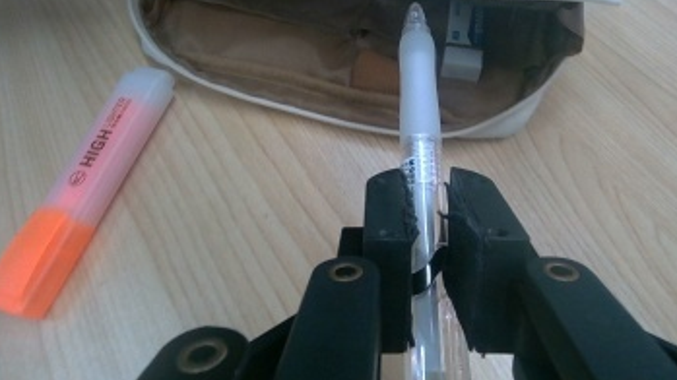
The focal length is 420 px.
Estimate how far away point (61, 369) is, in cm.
16.0
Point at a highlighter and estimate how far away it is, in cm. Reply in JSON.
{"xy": [74, 210], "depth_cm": 17.6}
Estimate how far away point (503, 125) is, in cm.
18.2
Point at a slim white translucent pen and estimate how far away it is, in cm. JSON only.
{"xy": [418, 94], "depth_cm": 10.6}
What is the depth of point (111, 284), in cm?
17.4
